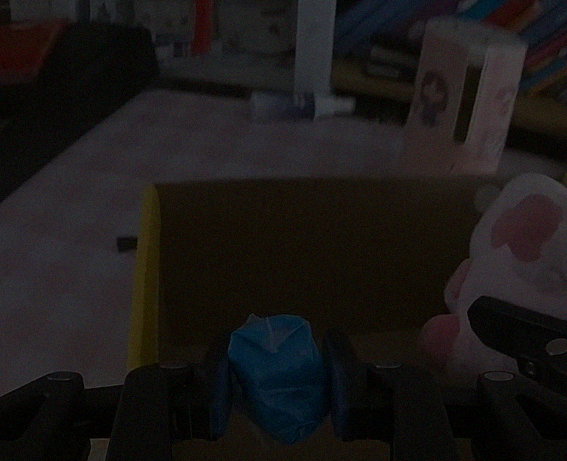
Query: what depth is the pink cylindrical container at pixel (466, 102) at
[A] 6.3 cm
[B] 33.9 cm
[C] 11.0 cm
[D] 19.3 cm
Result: B
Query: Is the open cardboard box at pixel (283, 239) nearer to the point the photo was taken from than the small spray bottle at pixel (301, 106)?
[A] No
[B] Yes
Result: B
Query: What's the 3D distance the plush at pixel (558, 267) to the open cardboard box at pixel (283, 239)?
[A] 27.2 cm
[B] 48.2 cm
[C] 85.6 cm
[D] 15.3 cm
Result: D
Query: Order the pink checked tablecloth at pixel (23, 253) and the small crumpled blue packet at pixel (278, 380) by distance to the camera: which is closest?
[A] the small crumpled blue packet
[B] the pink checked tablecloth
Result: A
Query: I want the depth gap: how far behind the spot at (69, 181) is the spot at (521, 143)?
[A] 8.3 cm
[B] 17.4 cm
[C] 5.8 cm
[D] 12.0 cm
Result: D
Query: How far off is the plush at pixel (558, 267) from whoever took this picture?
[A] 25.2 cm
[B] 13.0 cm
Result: B
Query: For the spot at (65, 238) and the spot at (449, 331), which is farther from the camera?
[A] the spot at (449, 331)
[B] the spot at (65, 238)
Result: B
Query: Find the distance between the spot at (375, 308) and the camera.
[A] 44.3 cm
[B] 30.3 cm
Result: B
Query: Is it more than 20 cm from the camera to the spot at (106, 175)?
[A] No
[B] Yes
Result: B
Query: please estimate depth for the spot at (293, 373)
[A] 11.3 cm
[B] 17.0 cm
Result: A
